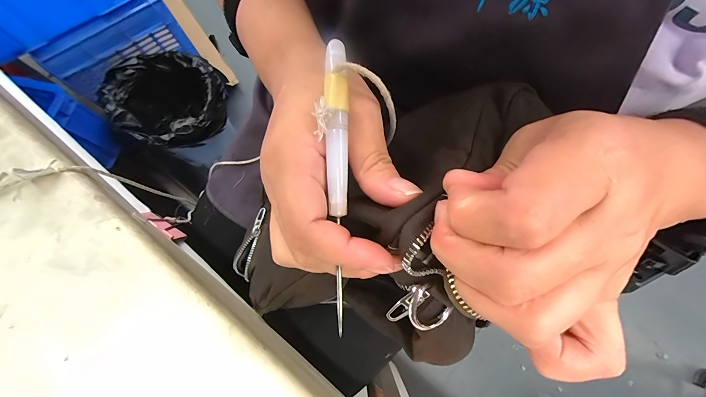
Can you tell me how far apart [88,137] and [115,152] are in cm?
8.6

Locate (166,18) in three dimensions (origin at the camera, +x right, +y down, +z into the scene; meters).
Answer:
(-0.505, -0.488, 0.812)

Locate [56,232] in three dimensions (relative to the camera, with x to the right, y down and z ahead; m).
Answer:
(-0.219, 0.025, 0.221)

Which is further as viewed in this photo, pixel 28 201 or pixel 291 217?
pixel 28 201

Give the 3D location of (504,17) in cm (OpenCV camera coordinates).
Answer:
(7.4, -8.9, 14.7)

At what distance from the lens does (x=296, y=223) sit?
0.405 ft

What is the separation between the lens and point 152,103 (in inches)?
36.18

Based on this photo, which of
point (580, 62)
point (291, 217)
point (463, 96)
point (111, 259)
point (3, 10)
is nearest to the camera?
point (291, 217)

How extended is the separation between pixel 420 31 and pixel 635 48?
0.326 feet

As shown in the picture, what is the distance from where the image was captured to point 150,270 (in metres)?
0.215

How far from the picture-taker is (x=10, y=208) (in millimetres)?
227

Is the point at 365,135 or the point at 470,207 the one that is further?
the point at 365,135

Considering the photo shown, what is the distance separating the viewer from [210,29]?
4.169 feet

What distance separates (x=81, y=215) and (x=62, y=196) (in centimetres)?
2.3

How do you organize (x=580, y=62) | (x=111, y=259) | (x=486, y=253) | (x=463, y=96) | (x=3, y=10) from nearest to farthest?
(x=486, y=253), (x=580, y=62), (x=463, y=96), (x=111, y=259), (x=3, y=10)

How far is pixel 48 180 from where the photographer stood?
0.757 ft

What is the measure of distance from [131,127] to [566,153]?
980 millimetres

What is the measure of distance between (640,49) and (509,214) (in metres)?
0.114

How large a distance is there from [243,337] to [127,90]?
0.933m

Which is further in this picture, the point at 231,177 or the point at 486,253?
the point at 231,177

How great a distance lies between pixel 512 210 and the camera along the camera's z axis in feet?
0.297

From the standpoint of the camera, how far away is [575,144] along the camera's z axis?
9.9cm

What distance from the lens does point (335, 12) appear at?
190 mm
